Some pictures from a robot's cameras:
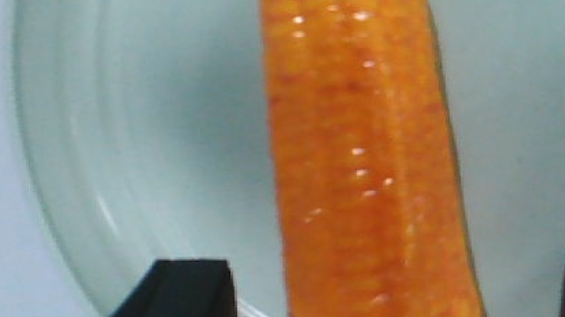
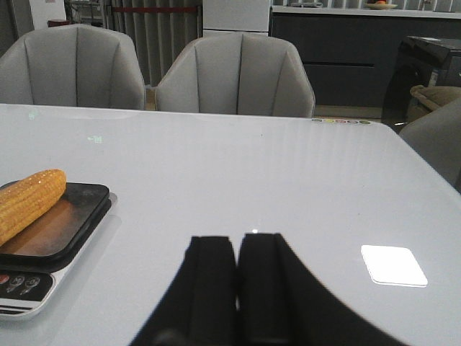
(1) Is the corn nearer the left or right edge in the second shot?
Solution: Left
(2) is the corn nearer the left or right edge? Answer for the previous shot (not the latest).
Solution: Right
